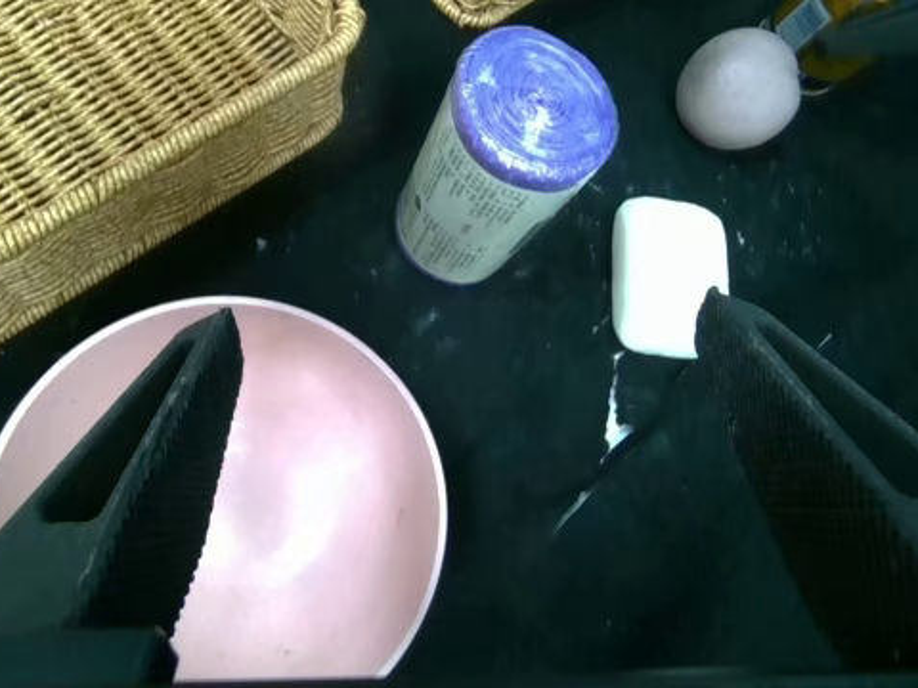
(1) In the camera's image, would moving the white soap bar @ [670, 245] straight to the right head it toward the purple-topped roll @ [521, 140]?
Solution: No
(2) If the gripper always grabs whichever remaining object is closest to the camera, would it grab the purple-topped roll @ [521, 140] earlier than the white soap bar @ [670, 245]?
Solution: Yes
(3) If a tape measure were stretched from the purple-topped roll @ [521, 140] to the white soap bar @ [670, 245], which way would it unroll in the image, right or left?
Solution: Right
